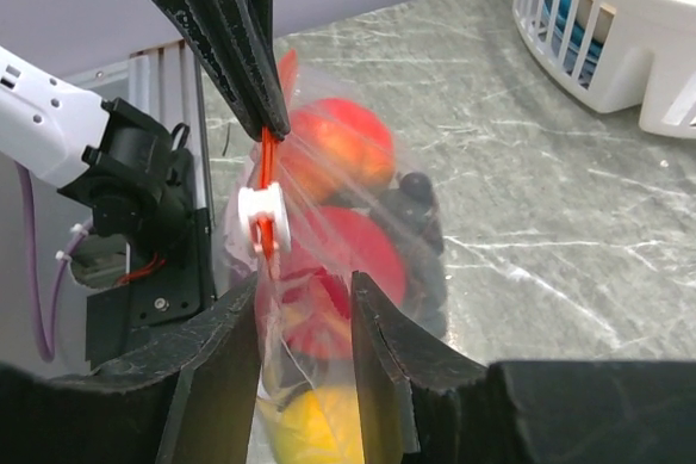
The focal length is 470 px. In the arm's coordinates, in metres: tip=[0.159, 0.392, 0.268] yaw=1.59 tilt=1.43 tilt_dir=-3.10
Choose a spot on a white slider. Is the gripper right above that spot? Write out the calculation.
White slider: pixel (265, 203)
Where the gripper would land: (375, 418)
Offset right in the picture ≈ -0.008 m
Offset up in the picture ≈ 0.015 m
Picture right, in the arm's axes = (cos(yaw), sin(yaw)) = (cos(1.59), sin(1.59)) = (-0.019, 1.000)
Picture up, in the arm's axes = (-sin(yaw), cos(yaw)) = (-1.000, -0.019)
Move = offset right × picture right + offset up × picture up = -0.008 × (-0.019, 1.000) + 0.015 × (-1.000, -0.019) = (-0.015, -0.008) m
New position = tip + move = (0.159, 0.392) + (-0.015, -0.008) = (0.144, 0.384) m
Length of the move = √((-0.015)² + (-0.008)²) = 0.017 m
Lined up (within 0.02 m)? 0.017 < 0.02, so yes
